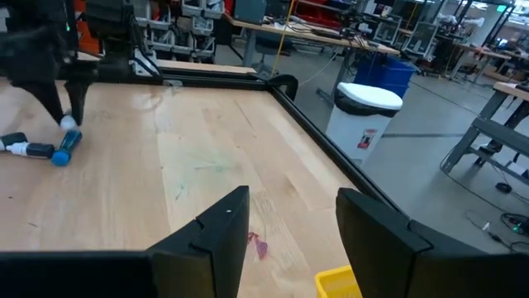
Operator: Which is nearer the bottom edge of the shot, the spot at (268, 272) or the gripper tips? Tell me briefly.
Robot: The spot at (268, 272) is nearer the bottom of the shot than the gripper tips.
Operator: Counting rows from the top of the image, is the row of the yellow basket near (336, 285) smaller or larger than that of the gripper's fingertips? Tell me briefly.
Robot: The row number is larger for the yellow basket near (336, 285).
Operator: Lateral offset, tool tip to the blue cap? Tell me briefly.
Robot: 27.7 cm left, approximately.
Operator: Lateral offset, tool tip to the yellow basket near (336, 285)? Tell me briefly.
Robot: 5.4 cm right, approximately.
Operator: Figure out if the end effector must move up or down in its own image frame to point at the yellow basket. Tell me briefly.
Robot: It's down.
